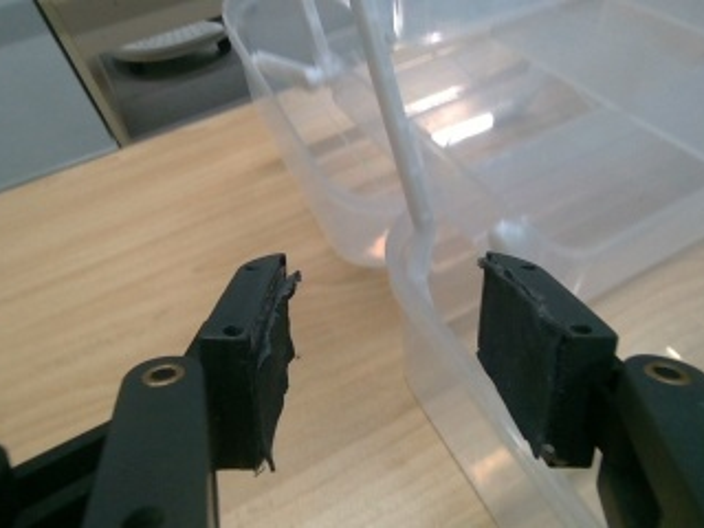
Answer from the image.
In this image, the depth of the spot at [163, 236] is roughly 35.9 cm.
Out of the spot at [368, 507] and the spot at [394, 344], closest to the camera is the spot at [368, 507].
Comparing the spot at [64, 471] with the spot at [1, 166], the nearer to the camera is the spot at [64, 471].
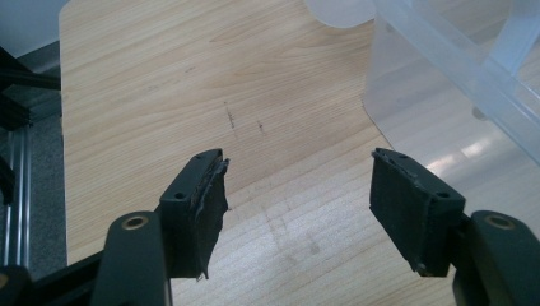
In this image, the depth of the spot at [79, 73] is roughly 29.3 cm.
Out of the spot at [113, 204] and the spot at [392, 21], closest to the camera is the spot at [392, 21].
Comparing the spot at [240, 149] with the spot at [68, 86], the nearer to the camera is the spot at [240, 149].
